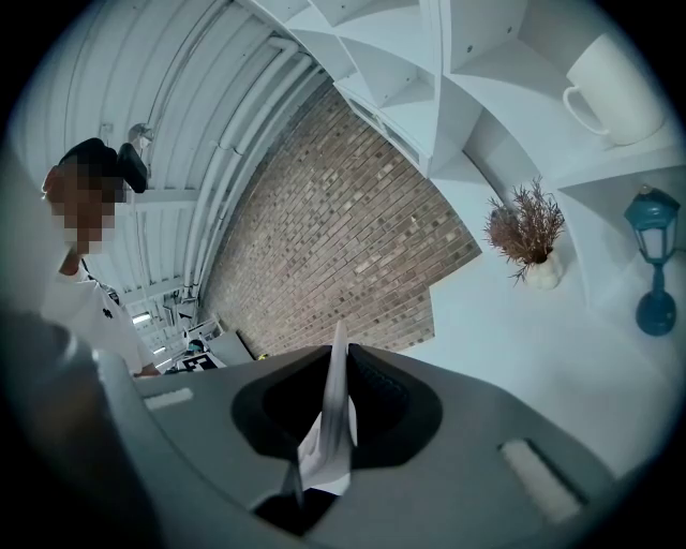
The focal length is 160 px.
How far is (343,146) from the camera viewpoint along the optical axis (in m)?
1.023

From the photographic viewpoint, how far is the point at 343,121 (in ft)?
3.186

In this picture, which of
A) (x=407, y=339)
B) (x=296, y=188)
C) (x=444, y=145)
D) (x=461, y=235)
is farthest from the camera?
(x=296, y=188)

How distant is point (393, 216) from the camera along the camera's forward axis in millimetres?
1004

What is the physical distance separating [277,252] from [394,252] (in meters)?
1.096

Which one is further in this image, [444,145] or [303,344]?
[303,344]

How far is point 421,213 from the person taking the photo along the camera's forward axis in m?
0.927

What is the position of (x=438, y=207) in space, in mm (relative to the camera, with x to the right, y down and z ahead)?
(595, -378, 872)

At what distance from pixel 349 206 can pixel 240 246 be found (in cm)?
146.2

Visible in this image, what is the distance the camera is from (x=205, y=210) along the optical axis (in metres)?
1.448

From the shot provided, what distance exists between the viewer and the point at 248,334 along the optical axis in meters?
2.193

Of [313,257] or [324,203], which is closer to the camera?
[324,203]

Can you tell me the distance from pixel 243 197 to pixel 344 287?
152.1cm

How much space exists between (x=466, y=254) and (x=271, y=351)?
95.51 inches

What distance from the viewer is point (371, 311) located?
48.51 inches

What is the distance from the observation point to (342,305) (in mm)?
1332

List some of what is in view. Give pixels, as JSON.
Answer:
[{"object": "white cloth", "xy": [334, 424]}]

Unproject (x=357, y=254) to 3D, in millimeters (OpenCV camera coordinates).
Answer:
(114, -106, 1175)
